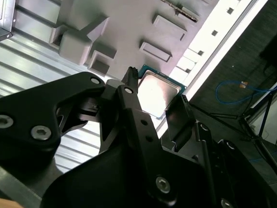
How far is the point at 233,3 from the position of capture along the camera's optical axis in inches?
11.74

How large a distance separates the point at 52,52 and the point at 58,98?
1.036 ft

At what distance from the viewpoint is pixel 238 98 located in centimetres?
135.5

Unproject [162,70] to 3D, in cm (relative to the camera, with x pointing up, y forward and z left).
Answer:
(6.3, 36.1, -4.5)

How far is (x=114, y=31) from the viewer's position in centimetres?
32.4

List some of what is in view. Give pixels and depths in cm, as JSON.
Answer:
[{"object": "slatted table", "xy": [36, 52], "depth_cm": 35.9}, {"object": "plate", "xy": [133, 17], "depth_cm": 31.1}, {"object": "cpu", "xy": [156, 91], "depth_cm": 15.1}]

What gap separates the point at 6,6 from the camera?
12.12 inches

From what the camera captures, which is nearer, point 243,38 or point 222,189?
point 222,189

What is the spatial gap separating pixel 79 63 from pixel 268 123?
58.09 inches

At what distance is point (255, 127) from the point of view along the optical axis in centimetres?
130.5

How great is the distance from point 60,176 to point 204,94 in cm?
138.5

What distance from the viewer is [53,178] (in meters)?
0.065

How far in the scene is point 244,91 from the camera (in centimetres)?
132.1

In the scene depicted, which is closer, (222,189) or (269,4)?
(222,189)

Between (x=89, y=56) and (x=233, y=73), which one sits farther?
(x=233, y=73)

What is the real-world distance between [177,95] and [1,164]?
0.123 metres

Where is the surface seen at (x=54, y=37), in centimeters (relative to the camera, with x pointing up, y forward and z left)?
(10.5, 30.1, 13.2)

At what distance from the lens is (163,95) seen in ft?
0.500
